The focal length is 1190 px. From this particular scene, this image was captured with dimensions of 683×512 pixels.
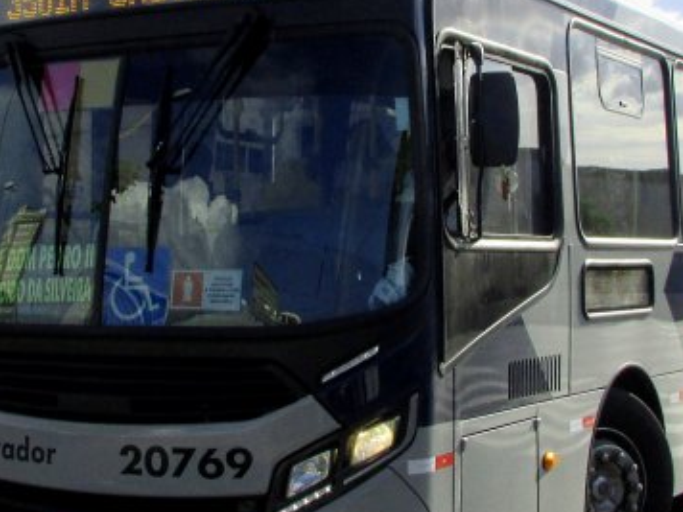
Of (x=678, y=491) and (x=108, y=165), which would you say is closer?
(x=108, y=165)

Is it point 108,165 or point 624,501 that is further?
point 624,501

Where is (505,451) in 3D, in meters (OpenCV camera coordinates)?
(0.70, 0.83, 5.07)

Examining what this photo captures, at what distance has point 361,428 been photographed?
440cm

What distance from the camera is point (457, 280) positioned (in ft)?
15.5

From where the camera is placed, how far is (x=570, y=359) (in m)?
5.72

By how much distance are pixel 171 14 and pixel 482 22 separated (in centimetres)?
133

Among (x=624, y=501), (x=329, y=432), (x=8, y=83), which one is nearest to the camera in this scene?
(x=329, y=432)

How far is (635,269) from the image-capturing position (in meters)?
6.41

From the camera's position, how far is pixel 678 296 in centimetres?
693

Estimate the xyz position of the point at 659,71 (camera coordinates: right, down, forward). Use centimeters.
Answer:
(186, -108, 703)

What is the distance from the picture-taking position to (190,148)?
184 inches

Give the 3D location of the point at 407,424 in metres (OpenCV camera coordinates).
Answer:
(0.25, 0.63, 4.44)

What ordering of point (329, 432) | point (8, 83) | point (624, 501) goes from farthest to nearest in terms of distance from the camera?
point (624, 501) → point (8, 83) → point (329, 432)

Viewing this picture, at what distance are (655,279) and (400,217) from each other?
8.60 ft

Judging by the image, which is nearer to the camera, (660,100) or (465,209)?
(465,209)

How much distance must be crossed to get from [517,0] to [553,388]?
5.88ft

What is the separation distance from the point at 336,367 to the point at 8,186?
1718 mm

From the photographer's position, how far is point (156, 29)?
4871 millimetres

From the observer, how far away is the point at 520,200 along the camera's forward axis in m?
5.40

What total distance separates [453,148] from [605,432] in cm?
228

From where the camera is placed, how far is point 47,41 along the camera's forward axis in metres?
5.13

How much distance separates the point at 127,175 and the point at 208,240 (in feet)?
1.48
